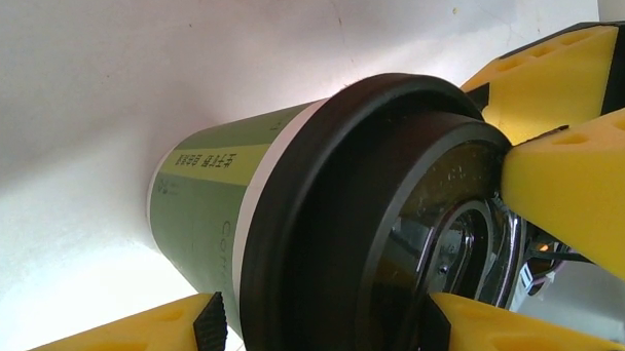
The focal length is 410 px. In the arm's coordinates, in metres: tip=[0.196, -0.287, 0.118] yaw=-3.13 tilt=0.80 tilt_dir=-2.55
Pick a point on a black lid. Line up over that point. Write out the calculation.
Black lid: pixel (396, 256)
Going straight down, the gripper lands at: (320, 312)
Error right in the picture ≈ 0.002 m
Error up in the picture ≈ 0.017 m
Picture right, in the arm's axes = (cos(yaw), sin(yaw)) = (cos(-3.13), sin(-3.13)) = (-1.000, -0.012)
Picture up, in the arm's axes = (-sin(yaw), cos(yaw)) = (0.012, -1.000)
Move = error right × picture right + error up × picture up = 0.002 × (-1.000, -0.012) + 0.017 × (0.012, -1.000) = (-0.002, -0.017) m
Goal = tip + move = (0.196, -0.287) + (-0.002, -0.017) = (0.194, -0.304) m
Distance to move = √((-0.002)² + (-0.017)²) = 0.017 m
Lined up already (within 0.02 m)? 0.017 < 0.02, so yes
